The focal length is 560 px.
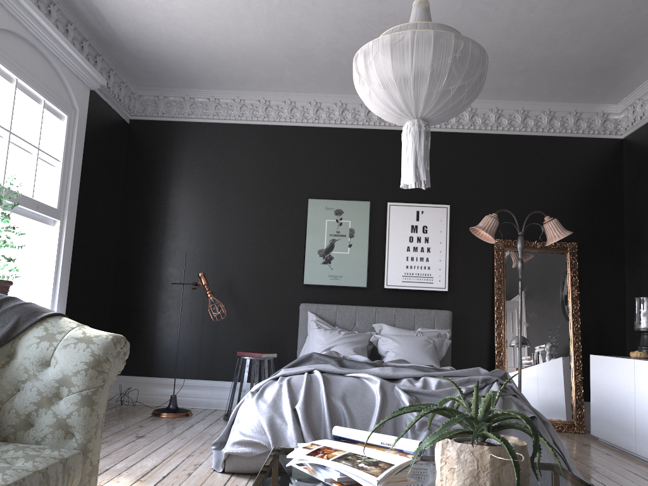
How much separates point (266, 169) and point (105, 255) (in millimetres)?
2183

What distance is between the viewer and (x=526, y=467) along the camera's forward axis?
145 cm

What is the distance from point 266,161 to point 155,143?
1.44 metres

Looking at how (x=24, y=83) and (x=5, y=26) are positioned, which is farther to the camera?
(x=24, y=83)

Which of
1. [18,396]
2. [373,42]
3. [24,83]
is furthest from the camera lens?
[24,83]

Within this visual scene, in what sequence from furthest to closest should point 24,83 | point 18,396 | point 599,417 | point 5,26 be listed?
point 599,417
point 24,83
point 5,26
point 18,396

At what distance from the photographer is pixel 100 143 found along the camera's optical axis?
250 inches

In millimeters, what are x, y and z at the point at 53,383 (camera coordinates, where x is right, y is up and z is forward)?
(-1283, -611, 2660)

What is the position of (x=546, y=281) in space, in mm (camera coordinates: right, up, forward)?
(2642, -329, 6664)

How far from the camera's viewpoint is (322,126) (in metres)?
7.05

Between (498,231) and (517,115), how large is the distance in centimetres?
146

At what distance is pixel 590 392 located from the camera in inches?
237

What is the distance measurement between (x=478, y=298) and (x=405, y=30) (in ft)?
14.1

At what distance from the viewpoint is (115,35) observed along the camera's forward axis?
5797 mm

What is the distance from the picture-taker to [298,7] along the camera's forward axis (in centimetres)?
512

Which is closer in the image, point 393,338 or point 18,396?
point 18,396

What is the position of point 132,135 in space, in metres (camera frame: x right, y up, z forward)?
(-2.43, 1.50, 7.12)

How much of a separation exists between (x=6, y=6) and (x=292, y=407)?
3.69 m

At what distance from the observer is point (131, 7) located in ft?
17.3

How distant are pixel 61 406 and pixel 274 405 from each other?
160 cm

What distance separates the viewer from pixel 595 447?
552 cm

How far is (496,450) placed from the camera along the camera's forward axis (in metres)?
1.42

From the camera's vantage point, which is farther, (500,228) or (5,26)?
(500,228)
